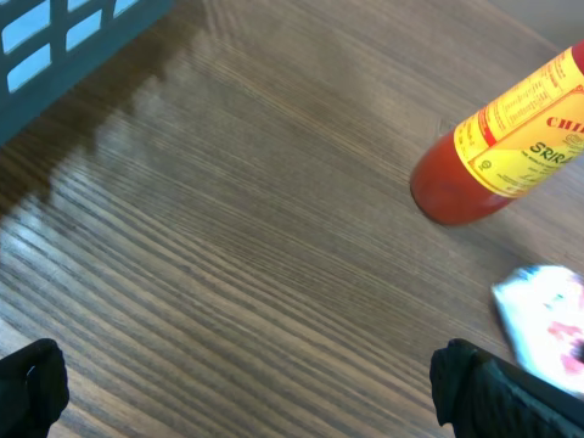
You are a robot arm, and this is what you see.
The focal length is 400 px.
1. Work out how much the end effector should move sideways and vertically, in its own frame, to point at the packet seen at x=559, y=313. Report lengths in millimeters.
It's 187 millimeters right and 85 millimeters down in the gripper's frame.
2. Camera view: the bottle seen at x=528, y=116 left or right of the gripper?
Pretty sure it's right.
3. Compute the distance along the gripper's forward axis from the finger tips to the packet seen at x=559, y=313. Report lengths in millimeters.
It's 121 millimeters.
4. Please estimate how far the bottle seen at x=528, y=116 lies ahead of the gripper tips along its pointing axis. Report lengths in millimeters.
143 millimeters or so.
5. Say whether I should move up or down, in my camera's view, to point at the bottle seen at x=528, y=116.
In the picture, up.
